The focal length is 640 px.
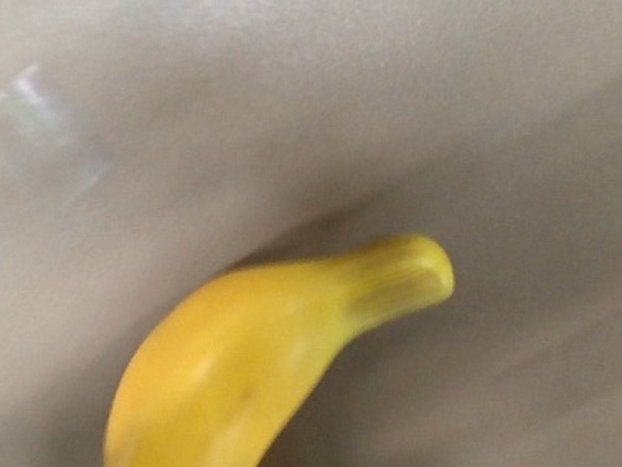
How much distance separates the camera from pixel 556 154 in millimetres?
162

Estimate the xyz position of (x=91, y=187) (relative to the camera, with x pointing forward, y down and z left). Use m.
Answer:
(0.151, -0.011, 0.053)

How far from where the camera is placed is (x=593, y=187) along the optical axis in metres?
0.164

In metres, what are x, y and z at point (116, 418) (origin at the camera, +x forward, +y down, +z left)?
(0.140, 0.042, 0.045)

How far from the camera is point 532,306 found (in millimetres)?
171

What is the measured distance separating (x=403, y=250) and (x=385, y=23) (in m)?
0.051

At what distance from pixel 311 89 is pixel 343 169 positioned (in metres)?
0.020

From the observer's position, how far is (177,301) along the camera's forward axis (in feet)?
0.526

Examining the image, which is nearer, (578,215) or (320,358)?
(320,358)

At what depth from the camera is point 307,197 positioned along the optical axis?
0.158 metres

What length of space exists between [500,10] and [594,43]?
0.076 feet

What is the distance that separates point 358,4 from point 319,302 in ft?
0.218

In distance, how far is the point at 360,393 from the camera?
172mm

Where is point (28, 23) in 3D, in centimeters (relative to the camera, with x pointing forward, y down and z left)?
(14.1, -4.6, 6.2)

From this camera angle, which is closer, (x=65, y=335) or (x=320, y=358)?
(x=320, y=358)

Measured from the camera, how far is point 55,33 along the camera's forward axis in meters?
0.142

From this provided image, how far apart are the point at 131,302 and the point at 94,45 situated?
0.062 m

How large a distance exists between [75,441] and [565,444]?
137 mm

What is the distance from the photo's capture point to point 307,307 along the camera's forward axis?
0.134 m

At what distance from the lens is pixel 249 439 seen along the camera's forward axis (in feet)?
0.448
